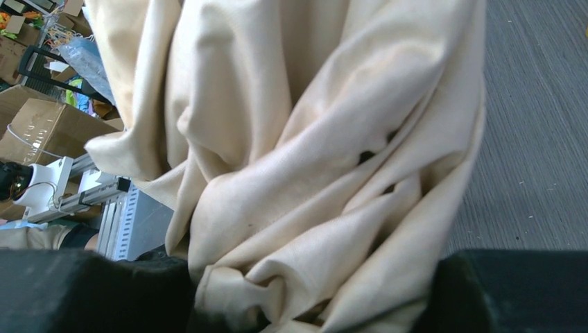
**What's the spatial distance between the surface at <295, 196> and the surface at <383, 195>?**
1.9 cm

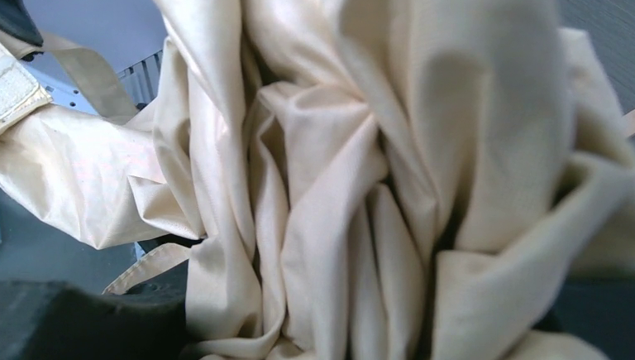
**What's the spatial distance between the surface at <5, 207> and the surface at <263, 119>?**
81.7 cm

